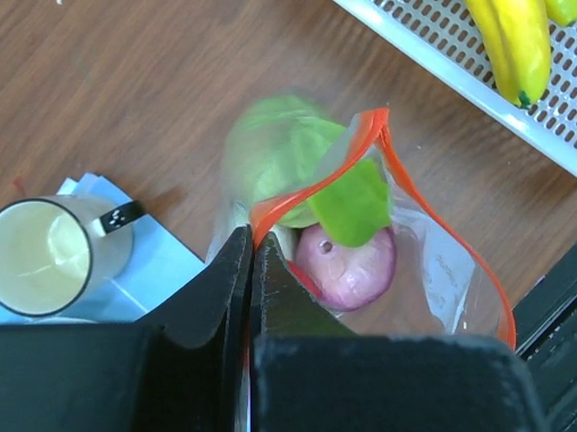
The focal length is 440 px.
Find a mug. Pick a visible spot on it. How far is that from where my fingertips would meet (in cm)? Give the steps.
Where the fingertips would meet: at (256, 237), depth ≈ 14.8 cm
Mug: at (50, 251), depth ≈ 39.7 cm
Forward = object depth - fingertip depth = 39.7 - 14.8 = 24.9 cm
Right of the fingertips ≈ -20.0 cm
Down from the fingertips ≈ 5.4 cm
Straight-line distance = √(forward² + right² + down²) = √(24.9² + (-20.0)² + 5.4²) = 32.4 cm
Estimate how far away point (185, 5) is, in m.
0.401
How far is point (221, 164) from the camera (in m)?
0.400
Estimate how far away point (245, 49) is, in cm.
39.7
